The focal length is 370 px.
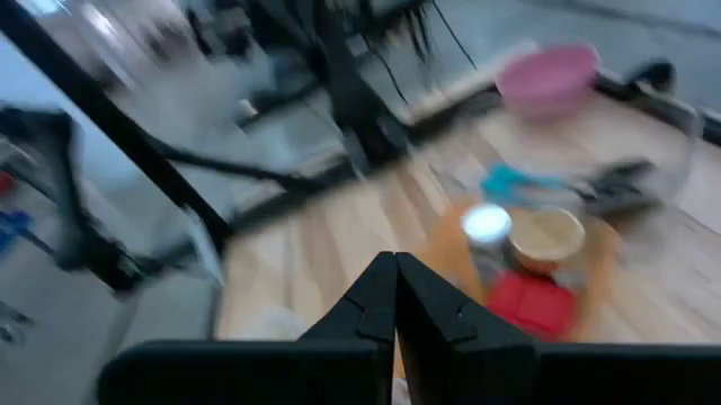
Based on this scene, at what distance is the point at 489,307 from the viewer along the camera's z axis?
329 mm

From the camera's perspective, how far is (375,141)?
69.5 cm

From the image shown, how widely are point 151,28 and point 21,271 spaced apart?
323.9cm

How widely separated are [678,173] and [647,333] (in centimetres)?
22.1

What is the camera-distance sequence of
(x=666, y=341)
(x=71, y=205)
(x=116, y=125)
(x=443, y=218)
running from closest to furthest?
(x=666, y=341), (x=443, y=218), (x=116, y=125), (x=71, y=205)

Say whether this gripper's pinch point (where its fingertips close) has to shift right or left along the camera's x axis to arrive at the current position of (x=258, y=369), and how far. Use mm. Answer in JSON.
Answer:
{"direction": "left", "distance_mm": 21}

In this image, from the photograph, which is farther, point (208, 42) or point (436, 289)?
point (208, 42)

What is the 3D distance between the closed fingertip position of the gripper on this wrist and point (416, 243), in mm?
433

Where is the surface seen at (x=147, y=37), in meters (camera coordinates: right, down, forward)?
(-2.749, -2.139, 4.685)

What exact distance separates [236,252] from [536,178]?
0.547 meters

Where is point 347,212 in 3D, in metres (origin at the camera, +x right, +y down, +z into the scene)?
(-0.023, 0.015, 0.657)

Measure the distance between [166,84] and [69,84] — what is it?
5.059 metres

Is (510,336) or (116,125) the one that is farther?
(116,125)

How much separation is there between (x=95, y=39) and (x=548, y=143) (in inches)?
222.38

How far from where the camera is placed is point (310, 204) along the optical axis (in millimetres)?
727

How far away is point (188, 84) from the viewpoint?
4760mm

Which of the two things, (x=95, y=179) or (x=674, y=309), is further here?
(x=95, y=179)

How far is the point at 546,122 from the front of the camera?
604 millimetres

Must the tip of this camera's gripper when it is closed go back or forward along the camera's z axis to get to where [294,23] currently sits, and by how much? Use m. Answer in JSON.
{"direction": "forward", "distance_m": 0.221}

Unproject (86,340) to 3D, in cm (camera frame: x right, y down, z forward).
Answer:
(-173.4, 86.5, 229.9)

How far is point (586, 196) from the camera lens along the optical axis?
0.461 m

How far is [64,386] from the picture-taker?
6.741 ft

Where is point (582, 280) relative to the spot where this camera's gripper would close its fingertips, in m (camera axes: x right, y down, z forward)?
(0.189, 0.051, 0.218)

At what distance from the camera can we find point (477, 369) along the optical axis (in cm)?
5.0

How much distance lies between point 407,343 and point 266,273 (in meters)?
0.575

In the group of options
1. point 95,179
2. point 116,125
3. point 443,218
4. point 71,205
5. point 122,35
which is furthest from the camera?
point 122,35

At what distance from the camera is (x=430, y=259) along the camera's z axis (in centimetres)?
46.6
